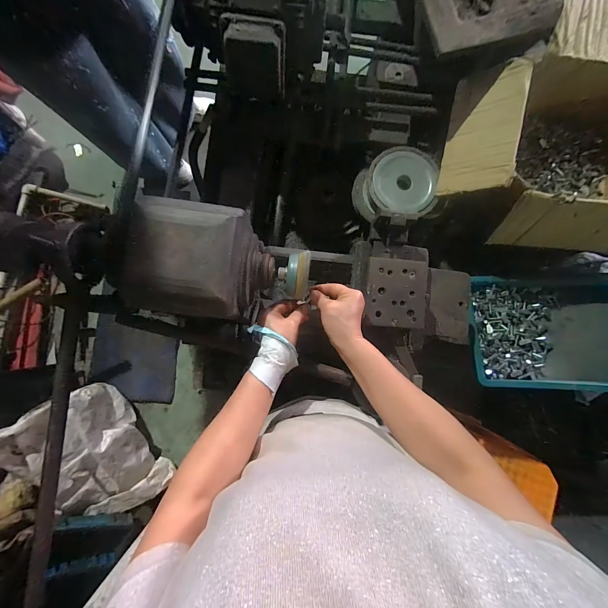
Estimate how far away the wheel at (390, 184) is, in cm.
64.5
